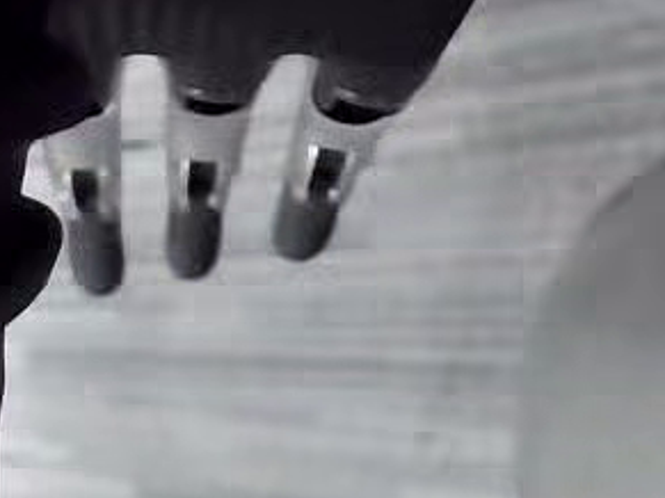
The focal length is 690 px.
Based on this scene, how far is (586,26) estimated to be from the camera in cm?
61.4

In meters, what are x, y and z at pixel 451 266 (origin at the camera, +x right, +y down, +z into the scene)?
(0.101, 0.018, 0.637)

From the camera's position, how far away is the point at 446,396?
63.0 cm

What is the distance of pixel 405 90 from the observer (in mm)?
105

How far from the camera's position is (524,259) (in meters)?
0.614

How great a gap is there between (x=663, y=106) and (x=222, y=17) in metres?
0.572

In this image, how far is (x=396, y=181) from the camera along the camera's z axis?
2.179ft

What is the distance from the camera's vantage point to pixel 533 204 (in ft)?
2.017

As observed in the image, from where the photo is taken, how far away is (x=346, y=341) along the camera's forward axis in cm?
67.3

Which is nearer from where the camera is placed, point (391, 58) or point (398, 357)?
point (391, 58)

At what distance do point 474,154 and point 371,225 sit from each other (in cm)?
10.4

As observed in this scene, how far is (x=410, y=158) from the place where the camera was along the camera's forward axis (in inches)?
26.00

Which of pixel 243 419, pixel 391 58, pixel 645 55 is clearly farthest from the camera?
pixel 243 419

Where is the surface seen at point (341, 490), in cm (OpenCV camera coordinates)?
(1.2, 23.7, 66.3)

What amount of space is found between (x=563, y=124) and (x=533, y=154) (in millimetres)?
29

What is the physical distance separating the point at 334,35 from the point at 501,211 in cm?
55.5

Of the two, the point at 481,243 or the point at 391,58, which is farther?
the point at 481,243

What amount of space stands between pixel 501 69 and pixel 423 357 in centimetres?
24.5

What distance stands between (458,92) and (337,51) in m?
0.577

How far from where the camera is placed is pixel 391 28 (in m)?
0.089

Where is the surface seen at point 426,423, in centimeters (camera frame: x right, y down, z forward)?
(8.6, 16.0, 63.6)

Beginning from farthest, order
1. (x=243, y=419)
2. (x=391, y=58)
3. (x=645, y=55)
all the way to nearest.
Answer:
(x=243, y=419) → (x=645, y=55) → (x=391, y=58)
